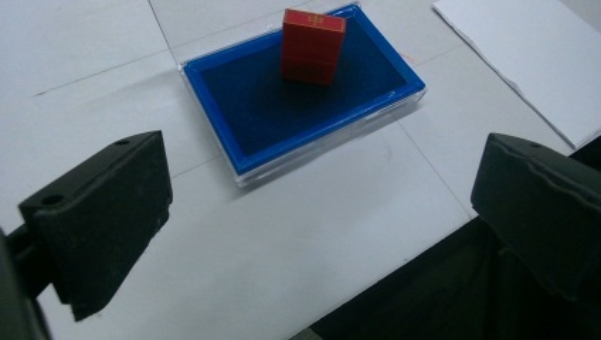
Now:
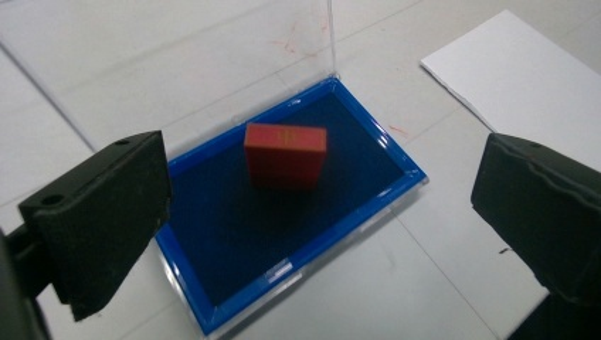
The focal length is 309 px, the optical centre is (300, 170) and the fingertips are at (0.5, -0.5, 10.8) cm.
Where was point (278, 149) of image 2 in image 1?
[308, 28]
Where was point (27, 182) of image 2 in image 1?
[100, 64]
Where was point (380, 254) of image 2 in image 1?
[381, 145]
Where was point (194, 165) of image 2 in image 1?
[236, 59]
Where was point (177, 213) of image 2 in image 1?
[219, 92]
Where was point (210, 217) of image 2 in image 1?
[246, 96]
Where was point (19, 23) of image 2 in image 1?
out of view
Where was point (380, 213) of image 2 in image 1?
[385, 109]
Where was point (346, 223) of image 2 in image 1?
[356, 111]
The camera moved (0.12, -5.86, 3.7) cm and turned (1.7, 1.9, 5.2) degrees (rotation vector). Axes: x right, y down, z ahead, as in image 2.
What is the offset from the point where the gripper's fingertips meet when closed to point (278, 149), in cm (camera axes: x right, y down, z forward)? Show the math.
Match in image 1: (308, 28)
Lens distortion: small
With the camera's turn undone = (308, 28) rotated by (-1.7, -1.9, -5.2) degrees = (285, 39)
Parallax in y = 39 - 149 = -110 px
Pixels from centre = 39 - 170 = -131 px
Depth = (focal length × move down - pixels from centre × move ahead) / parallax = (309 × (-5.86) - (-131) × 3.7) / (-110) = (-1810.74 - (-484.7)) / (-110) = -1326.04 / (-110) = 12.1 cm
Right of the camera = (x - centre x) × depth / focal length = (278 - 300) × 12.1 / 309 = -0.9 cm
Down from the camera = (y - centre y) × depth / focal length = (149 - 170) × 12.1 / 309 = -0.8 cm
Offset = (right, down, depth) - fingertips = (-0.9, -0.8, 12.1) - (0.5, -0.5, 10.8) = (-1.4, -0.3, 1.3) cm
Between the fingers? maybe
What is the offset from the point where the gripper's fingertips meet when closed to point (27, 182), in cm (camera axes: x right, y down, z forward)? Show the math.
Match in image 1: (100, 64)
Lens distortion: small
With the camera's turn undone = (100, 64) rotated by (-1.7, -1.9, -5.2) degrees = (78, 91)
Parallax in y = 91 - 182 = -91 px
Pixels from centre = 91 - 170 = -79 px
Depth = (focal length × move down - pixels from centre × move ahead) / parallax = (309 × (-5.86) - (-79) × 3.7) / (-91) = (-1810.74 - (-292.3)) / (-91) = -1518.44 / (-91) = 16.7 cm
Right of the camera ≈ -14.9 cm
Down from the camera ≈ 0.6 cm
Offset = (right, down, depth) - fingertips = (-14.9, 0.6, 16.7) - (0.5, -0.5, 10.8) = (-15.4, 1.1, 5.9) cm
Between the fingers? no
